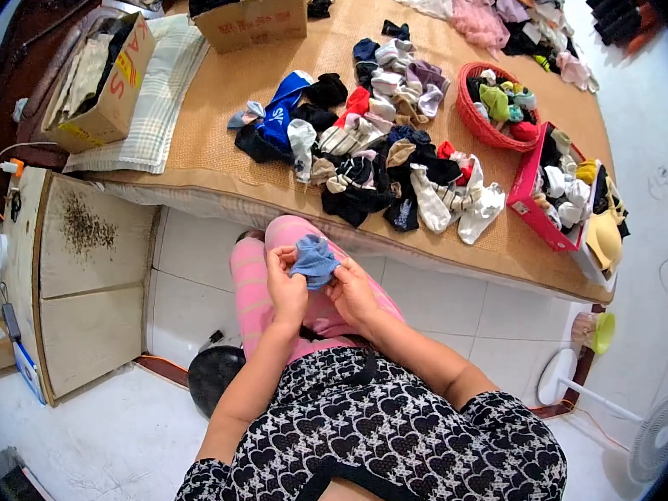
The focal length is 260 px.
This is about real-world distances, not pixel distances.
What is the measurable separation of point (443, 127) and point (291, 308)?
593mm

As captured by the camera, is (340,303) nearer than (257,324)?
Yes

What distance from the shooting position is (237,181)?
570 mm

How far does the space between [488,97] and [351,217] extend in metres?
0.489

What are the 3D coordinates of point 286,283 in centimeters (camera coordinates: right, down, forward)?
(-7.5, 5.2, 40.7)

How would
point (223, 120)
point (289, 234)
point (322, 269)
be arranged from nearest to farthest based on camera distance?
point (322, 269) → point (289, 234) → point (223, 120)

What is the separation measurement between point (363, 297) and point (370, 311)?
0.083ft

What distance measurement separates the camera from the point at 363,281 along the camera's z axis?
1.390 feet

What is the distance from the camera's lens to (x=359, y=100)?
564 millimetres

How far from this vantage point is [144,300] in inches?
37.54

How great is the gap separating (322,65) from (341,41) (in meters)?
0.125

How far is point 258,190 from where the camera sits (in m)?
0.568

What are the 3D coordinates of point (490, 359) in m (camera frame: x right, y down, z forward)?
(0.649, 0.454, 0.880)

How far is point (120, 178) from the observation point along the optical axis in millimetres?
553

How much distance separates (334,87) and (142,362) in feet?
4.429

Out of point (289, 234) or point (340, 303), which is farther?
point (289, 234)

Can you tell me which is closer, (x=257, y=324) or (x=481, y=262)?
(x=257, y=324)

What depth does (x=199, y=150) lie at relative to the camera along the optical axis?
57.4 centimetres

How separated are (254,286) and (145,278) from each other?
0.789m

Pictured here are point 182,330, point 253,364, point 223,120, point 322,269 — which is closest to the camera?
point 253,364

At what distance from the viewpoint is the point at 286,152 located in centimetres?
55.6

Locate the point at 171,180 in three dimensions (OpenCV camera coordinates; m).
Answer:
(-0.418, -0.181, 0.567)

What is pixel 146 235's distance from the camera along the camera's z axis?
89.7cm
